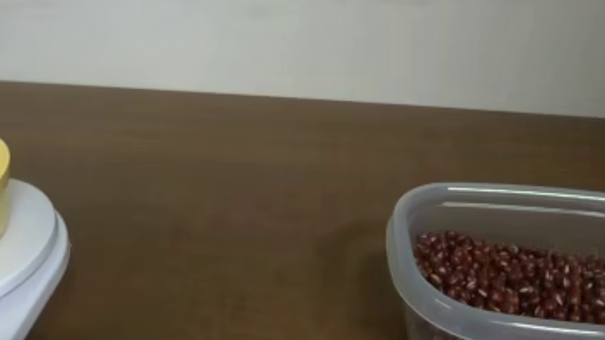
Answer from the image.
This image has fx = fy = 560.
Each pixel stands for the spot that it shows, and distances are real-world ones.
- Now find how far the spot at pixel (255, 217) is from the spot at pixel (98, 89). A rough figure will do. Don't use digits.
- thirty-one centimetres
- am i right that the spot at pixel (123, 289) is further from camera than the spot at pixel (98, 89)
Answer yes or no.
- no
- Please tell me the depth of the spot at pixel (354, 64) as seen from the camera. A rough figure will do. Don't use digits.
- sixty-one centimetres
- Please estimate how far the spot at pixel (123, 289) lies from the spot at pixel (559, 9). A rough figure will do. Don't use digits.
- forty-nine centimetres
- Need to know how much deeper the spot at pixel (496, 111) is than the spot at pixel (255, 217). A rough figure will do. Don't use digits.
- nineteen centimetres
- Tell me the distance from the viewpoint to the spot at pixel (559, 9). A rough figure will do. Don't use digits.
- fifty-seven centimetres
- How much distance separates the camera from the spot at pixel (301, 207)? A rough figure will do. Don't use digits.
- forty-four centimetres
